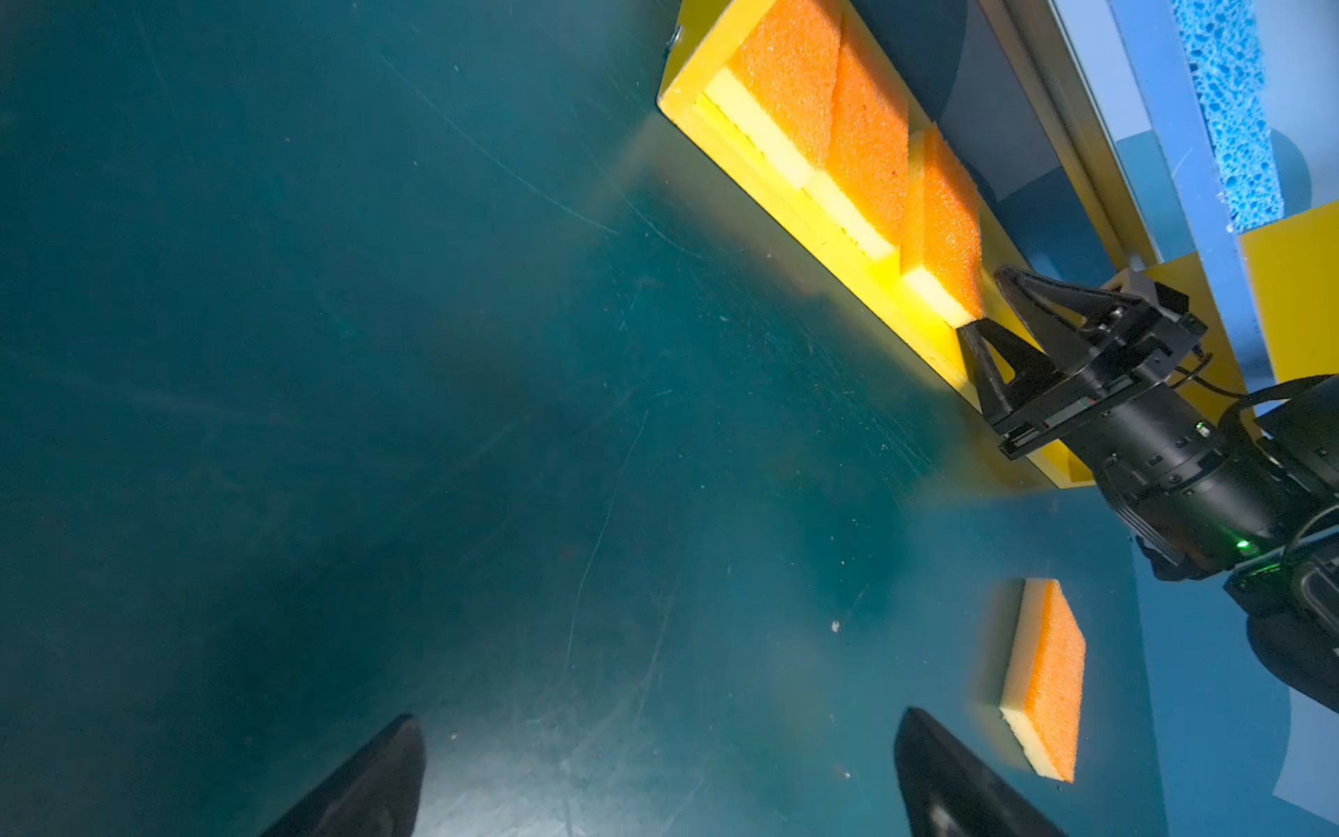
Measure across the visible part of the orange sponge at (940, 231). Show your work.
Actual size ~ 12.8 cm
Edges: (937, 128), (943, 317)
Size in pixels = sqrt((943 - 937)**2 + (317 - 128)**2) = 189 px
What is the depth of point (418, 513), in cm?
13.0
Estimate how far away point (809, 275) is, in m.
0.260
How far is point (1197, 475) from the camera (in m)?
0.251
